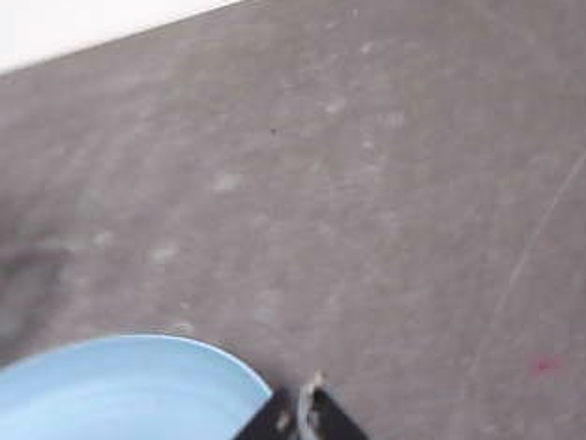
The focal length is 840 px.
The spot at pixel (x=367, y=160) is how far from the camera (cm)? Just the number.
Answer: 44.8
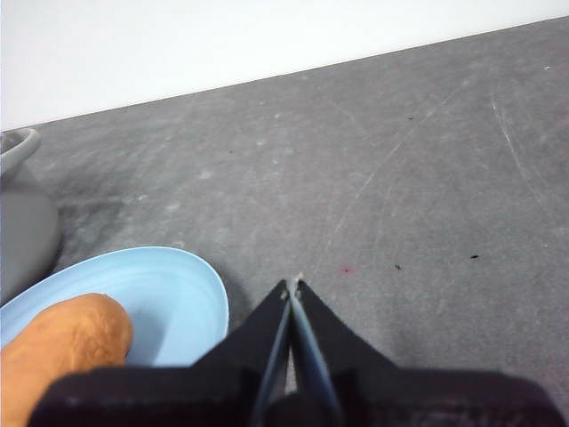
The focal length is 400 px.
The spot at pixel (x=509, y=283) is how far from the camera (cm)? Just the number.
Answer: 25.9
